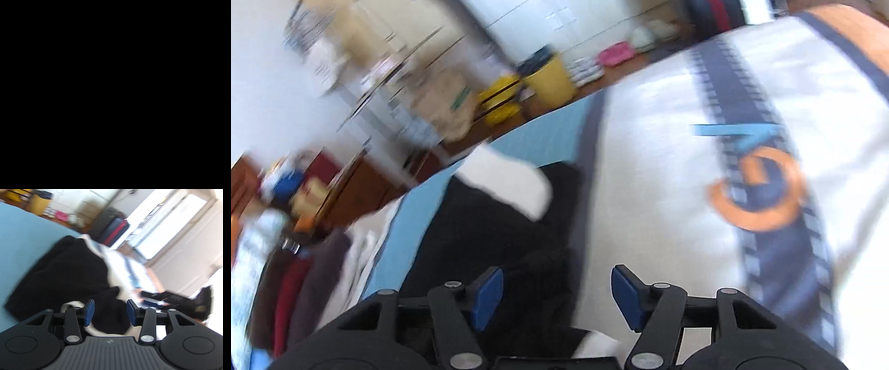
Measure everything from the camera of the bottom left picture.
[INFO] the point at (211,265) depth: 128.2 cm
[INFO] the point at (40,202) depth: 97.6 cm
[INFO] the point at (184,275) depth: 157.1 cm
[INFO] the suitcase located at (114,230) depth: 117.0 cm
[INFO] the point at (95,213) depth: 174.0 cm
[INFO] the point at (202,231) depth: 140.6 cm
